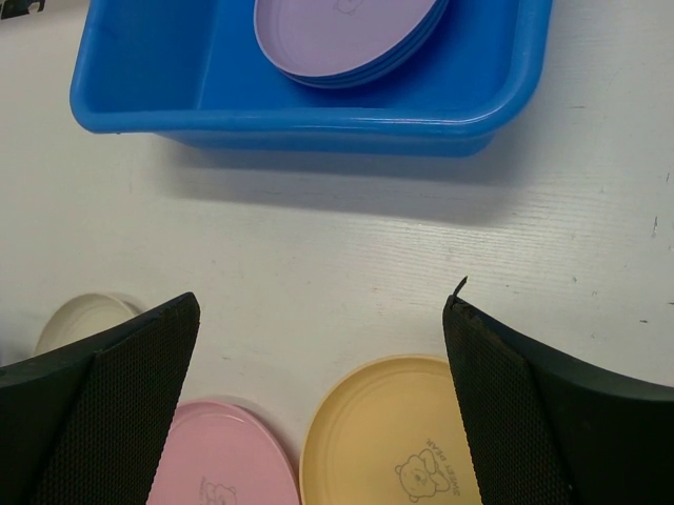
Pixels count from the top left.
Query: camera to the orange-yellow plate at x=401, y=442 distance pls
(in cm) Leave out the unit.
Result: 33.9
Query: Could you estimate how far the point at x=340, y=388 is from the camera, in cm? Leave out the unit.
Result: 34.9
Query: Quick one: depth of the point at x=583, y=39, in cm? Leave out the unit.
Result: 33.5
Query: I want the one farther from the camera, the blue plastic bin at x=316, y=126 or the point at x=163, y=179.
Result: point at x=163, y=179
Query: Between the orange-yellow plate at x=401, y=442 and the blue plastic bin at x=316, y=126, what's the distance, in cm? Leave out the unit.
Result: 25.7
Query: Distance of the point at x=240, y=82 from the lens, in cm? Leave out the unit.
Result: 45.9
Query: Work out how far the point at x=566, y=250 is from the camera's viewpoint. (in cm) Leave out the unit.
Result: 31.7
